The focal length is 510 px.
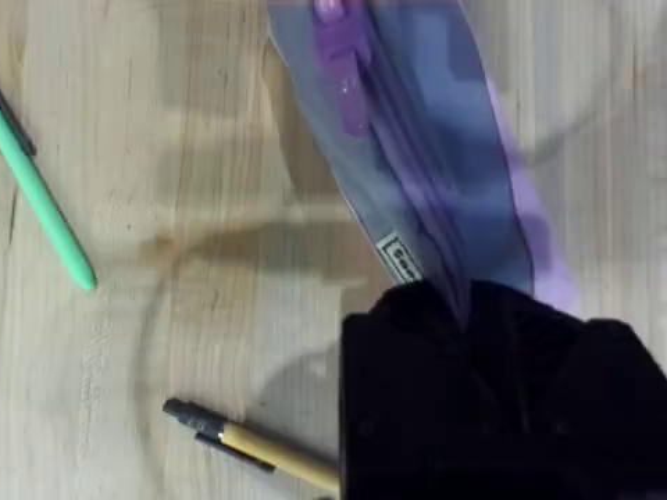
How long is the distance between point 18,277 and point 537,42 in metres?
0.308

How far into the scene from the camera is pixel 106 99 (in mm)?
281

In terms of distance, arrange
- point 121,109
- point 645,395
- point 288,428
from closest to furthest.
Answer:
point 645,395, point 288,428, point 121,109

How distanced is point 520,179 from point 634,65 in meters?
0.089

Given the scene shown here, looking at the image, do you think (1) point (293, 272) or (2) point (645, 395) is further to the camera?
(1) point (293, 272)

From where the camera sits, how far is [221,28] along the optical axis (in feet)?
0.927

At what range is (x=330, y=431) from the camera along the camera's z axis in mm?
259

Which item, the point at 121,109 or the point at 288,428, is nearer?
the point at 288,428

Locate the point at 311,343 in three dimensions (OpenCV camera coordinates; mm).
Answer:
(-11, 49, 264)

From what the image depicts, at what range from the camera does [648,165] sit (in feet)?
0.873

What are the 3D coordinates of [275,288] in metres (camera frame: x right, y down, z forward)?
(-0.030, 0.020, 0.267)

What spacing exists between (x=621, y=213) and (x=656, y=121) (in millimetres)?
53

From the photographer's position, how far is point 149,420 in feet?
0.863

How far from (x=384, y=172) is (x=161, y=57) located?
0.168m

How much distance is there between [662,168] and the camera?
0.266 meters

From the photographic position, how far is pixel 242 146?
0.275 m

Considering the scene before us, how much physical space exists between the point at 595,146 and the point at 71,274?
287 millimetres

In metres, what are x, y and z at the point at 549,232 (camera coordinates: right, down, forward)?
(0.112, -0.009, 0.264)

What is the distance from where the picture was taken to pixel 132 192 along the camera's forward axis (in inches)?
10.84

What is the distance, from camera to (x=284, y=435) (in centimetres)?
26.0

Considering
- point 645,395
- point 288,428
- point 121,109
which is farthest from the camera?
point 121,109

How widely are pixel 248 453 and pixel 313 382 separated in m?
0.047
